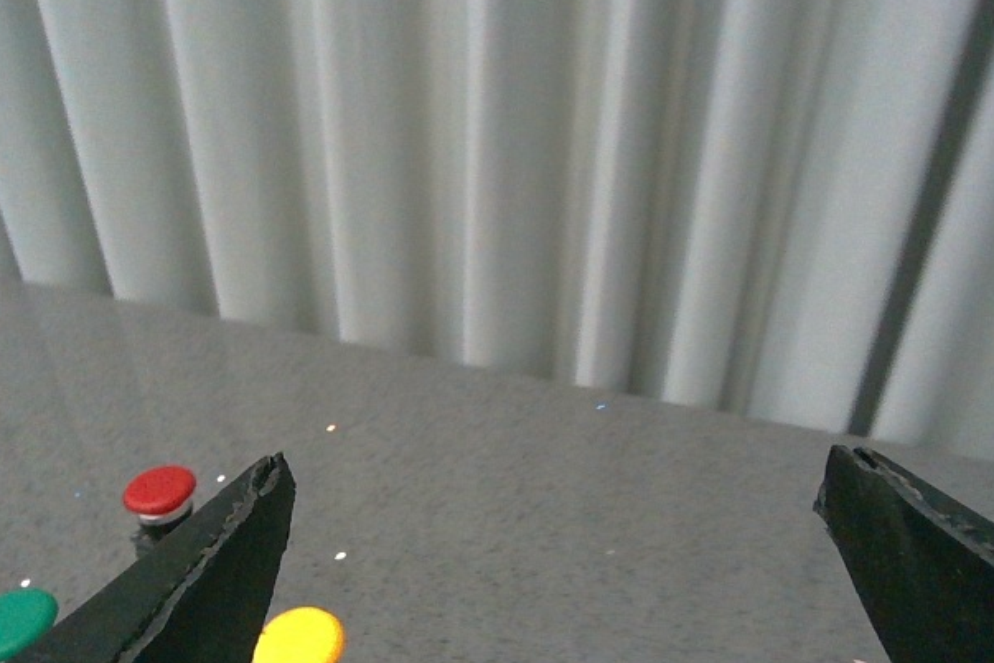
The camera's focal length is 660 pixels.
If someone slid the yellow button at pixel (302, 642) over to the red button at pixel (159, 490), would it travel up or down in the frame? up
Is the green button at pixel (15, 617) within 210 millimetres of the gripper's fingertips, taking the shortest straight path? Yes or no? No
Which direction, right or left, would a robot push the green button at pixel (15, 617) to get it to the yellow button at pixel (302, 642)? right
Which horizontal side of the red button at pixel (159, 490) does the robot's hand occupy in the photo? right
